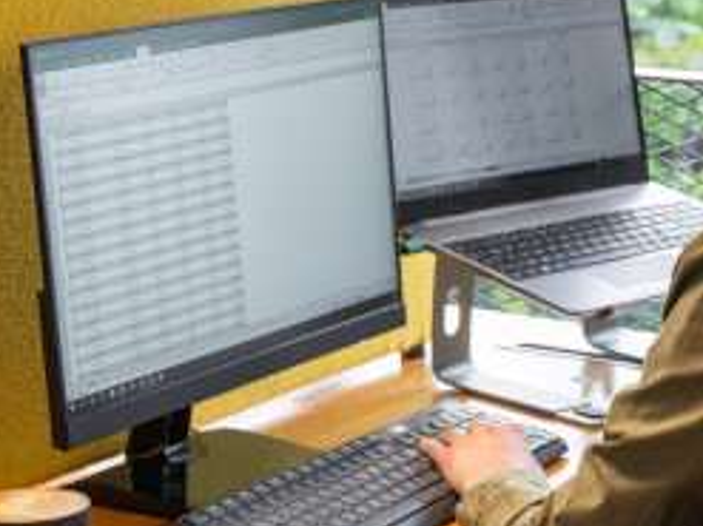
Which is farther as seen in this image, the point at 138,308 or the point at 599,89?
the point at 599,89

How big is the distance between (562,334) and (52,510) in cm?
77

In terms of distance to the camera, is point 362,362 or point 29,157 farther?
point 362,362

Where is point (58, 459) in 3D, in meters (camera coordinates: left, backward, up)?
(0.22, -1.58, -0.15)

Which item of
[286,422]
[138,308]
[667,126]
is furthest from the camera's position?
[667,126]

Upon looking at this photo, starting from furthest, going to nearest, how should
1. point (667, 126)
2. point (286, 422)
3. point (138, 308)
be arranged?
point (667, 126)
point (286, 422)
point (138, 308)

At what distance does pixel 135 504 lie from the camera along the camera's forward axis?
1.48 m

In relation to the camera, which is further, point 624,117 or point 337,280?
point 624,117

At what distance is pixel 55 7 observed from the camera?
1524 millimetres

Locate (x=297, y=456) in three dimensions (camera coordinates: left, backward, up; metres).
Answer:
(0.04, -1.58, -0.15)

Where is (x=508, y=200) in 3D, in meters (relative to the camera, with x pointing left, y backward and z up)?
(-0.14, -1.89, 0.06)

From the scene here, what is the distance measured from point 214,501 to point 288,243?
0.75 feet

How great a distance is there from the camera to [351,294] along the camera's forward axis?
64.8 inches

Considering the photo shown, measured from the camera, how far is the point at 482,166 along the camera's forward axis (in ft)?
6.13

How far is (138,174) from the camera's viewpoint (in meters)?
1.43

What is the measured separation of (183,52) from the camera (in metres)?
1.46

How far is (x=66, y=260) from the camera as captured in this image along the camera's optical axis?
138cm

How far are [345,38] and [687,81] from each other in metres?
0.54

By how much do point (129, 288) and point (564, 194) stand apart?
2.06 ft

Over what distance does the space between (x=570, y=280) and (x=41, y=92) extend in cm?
60

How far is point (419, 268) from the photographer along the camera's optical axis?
1.99 meters

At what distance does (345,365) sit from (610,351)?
0.81 ft

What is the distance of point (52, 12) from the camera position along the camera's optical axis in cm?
152
